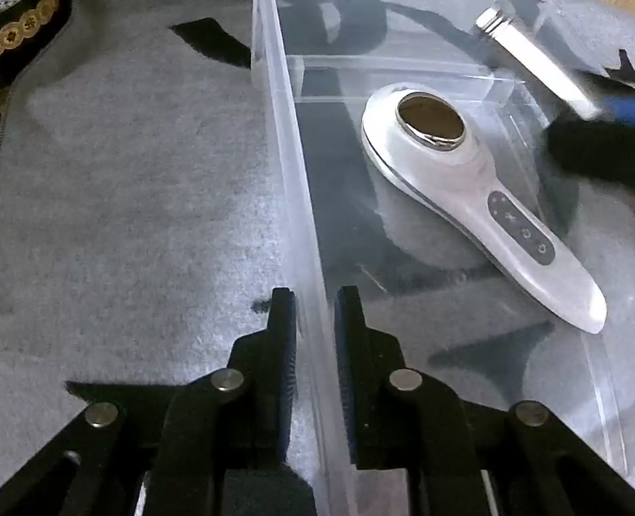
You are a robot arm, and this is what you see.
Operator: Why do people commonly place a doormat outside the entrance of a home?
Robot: A doormat allows people to wipe dirt and moisture from their shoes before entering.
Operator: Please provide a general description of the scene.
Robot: A black two-jawed gripper reaches in from the bottom of the view, with its jaws on either side of the wall of a clear plastic container. Inside the container lies a white handheld device with a shiny round head, and other items are partly visible near the upper right. The container rests on a grey surface.
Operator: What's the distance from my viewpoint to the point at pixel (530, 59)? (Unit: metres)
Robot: about 0.097 m
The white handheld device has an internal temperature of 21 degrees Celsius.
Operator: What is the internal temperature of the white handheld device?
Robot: The internal temperature of the white handheld device is 21 degrees Celsius.
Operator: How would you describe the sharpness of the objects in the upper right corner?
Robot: Blurred and indistinct.
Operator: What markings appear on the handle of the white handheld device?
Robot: The handle bears a dark oval panel with several small, light-coloured symbols.
